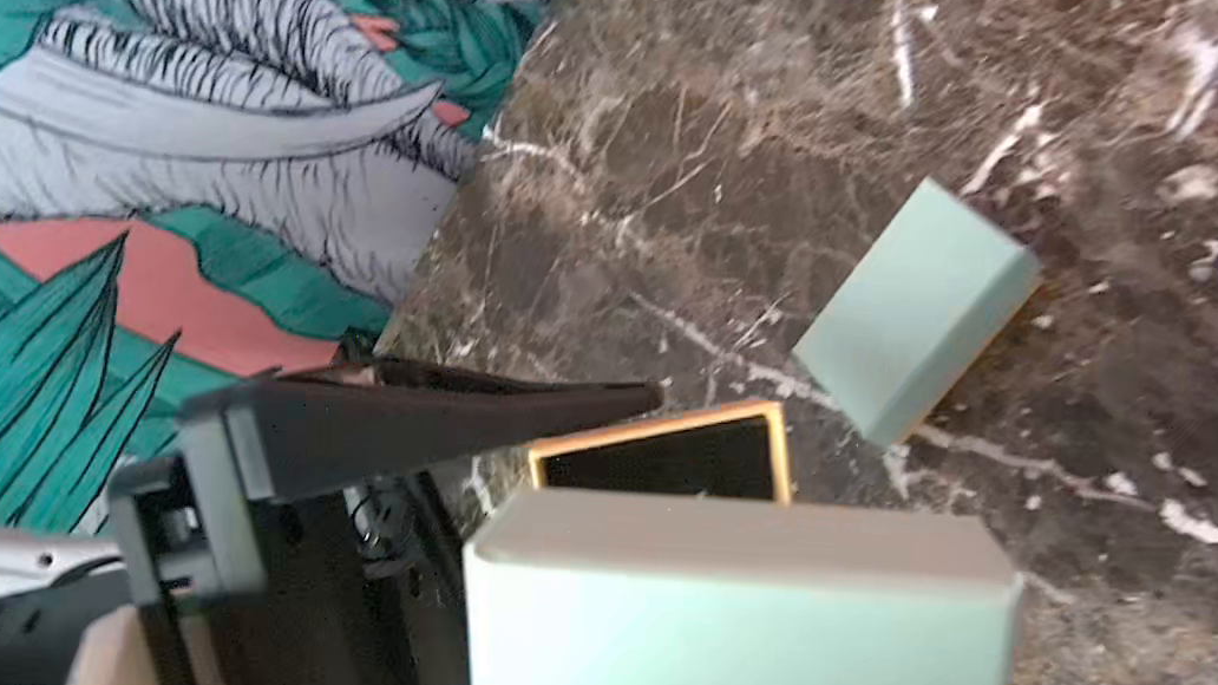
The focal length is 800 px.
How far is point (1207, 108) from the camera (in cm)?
26.0
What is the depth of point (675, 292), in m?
0.418
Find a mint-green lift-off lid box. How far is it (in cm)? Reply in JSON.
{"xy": [937, 286], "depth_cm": 27.8}
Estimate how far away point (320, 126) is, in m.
0.621
